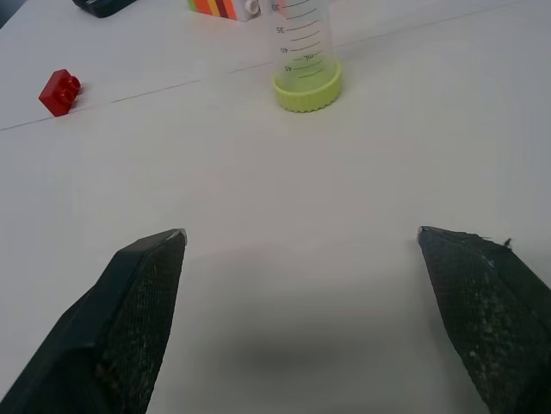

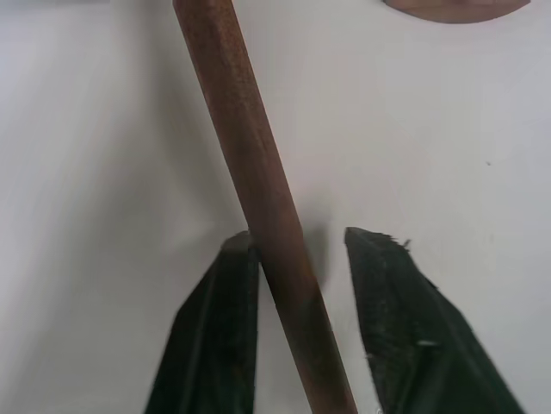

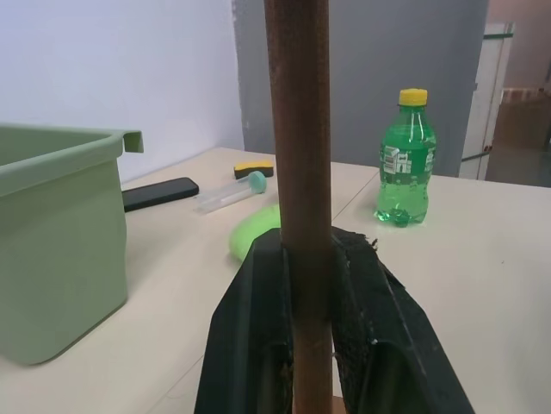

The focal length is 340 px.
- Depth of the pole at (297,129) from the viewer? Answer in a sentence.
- The estimated depth of the pole at (297,129) from the camera is 0.07 meters.
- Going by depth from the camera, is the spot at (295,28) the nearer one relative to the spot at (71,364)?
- yes
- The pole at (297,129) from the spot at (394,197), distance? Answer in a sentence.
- From the pole at (297,129) to the spot at (394,197) it is 0.36 meters.
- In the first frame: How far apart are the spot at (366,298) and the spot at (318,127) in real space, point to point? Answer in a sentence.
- distance from the spot at (366,298) to the spot at (318,127) is roughly 0.09 meters
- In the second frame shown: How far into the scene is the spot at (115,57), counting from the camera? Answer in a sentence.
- From the lens, the spot at (115,57) is about 0.11 meters away.
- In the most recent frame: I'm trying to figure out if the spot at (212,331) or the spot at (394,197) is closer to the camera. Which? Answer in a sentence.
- In the comparison between the spot at (212,331) and the spot at (394,197), the closer to the camera is the spot at (212,331).
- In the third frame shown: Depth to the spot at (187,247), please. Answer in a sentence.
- The estimated depth of the spot at (187,247) from the camera is 0.39 meters.
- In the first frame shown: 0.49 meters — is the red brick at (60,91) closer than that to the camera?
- yes
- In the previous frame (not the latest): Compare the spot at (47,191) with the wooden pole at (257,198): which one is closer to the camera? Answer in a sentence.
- Of the two, the spot at (47,191) and the wooden pole at (257,198), the one nearest the camera is the wooden pole at (257,198).
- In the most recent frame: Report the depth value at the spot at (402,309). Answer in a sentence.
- In camera coordinates, the spot at (402,309) has a depth of 0.06 meters.
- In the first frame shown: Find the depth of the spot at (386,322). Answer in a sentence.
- The spot at (386,322) has a depth from the camera of 0.10 meters.
